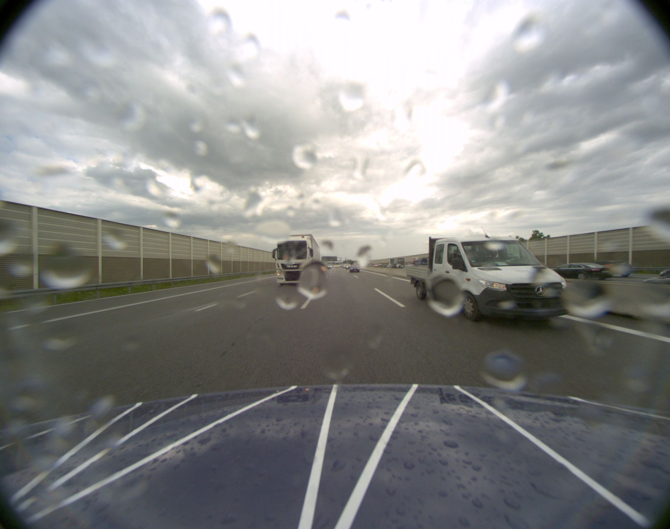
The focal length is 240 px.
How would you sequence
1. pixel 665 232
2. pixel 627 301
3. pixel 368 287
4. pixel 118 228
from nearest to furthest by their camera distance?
1. pixel 627 301
2. pixel 368 287
3. pixel 118 228
4. pixel 665 232

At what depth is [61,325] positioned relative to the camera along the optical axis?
7196 mm

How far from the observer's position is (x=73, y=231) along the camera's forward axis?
1717 cm

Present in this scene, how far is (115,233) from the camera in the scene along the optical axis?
20.4 metres

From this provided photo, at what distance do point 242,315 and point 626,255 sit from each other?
4690 cm

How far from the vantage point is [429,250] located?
938 centimetres

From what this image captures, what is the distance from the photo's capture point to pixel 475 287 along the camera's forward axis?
7758 mm

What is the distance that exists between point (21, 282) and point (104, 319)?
502 inches

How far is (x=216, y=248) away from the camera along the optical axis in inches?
1467

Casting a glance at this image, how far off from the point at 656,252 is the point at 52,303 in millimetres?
55353

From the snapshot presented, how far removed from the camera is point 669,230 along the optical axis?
26.9 metres

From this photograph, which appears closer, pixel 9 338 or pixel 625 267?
pixel 9 338

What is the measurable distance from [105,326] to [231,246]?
37845 millimetres

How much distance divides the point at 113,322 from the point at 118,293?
41.8ft

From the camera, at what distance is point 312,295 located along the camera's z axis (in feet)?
40.6

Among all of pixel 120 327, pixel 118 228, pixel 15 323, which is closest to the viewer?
pixel 120 327

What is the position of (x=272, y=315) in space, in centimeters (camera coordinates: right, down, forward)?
(-214, 162, 794)

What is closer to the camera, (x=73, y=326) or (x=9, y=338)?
(x=9, y=338)

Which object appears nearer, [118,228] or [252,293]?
[252,293]

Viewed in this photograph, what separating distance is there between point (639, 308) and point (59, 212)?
94.0 feet

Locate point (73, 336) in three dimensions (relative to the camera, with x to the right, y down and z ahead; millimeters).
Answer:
(-6762, 1779, 6060)

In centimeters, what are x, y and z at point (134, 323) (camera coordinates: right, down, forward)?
(-622, 174, 724)

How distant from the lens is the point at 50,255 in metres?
15.6
